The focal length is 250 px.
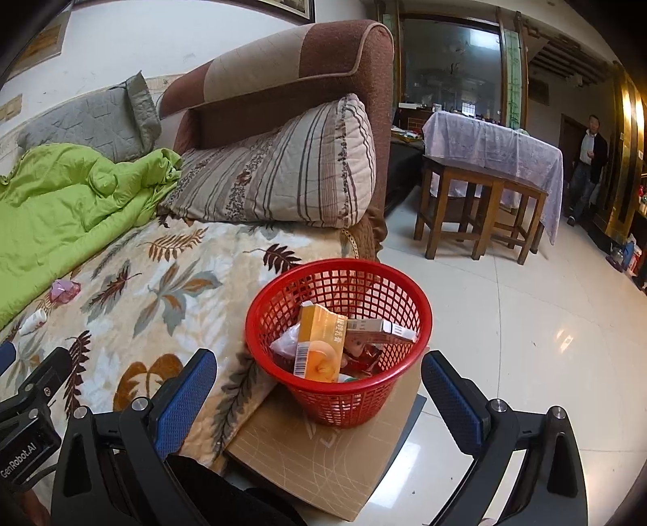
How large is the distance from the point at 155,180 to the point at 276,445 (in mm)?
743

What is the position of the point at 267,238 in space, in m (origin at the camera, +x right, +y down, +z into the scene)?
(-0.094, -0.077, 0.448)

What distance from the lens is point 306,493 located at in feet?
0.805

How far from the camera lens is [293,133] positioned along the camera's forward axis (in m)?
0.507

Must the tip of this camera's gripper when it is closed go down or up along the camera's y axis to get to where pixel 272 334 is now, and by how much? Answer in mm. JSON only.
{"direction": "down", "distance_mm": 34}

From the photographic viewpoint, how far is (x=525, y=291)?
3.112 ft

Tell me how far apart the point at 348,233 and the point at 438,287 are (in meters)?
0.703

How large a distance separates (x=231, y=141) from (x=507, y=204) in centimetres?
155.0

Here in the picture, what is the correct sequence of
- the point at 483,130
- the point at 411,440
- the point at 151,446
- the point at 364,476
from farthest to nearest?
1. the point at 483,130
2. the point at 411,440
3. the point at 364,476
4. the point at 151,446

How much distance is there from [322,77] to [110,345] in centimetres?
67.1

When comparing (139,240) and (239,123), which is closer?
(139,240)

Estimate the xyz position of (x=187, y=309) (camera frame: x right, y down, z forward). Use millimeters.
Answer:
(-182, 40, 308)

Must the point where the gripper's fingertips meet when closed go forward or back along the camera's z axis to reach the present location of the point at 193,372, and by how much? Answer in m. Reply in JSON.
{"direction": "back", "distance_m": 0.043}

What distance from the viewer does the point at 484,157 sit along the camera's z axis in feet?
3.835

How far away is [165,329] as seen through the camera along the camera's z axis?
27.6 cm

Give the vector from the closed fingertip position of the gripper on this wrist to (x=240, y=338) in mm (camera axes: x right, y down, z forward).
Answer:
(-98, 36, 161)

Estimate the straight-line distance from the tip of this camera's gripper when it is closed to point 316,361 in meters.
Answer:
0.151

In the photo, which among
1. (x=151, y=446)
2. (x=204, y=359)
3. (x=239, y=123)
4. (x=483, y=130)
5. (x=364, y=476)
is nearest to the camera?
(x=151, y=446)

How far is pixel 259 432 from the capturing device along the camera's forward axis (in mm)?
322

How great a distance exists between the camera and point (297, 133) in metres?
0.495

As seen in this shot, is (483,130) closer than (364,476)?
No

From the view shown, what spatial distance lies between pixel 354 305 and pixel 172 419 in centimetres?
33.5

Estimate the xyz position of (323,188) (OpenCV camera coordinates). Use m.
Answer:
(0.007, -0.162, 0.420)

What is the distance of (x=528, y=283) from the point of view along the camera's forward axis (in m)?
0.991

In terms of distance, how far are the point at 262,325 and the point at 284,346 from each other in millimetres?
37

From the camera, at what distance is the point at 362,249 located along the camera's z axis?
0.526m

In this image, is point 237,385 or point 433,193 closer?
point 237,385
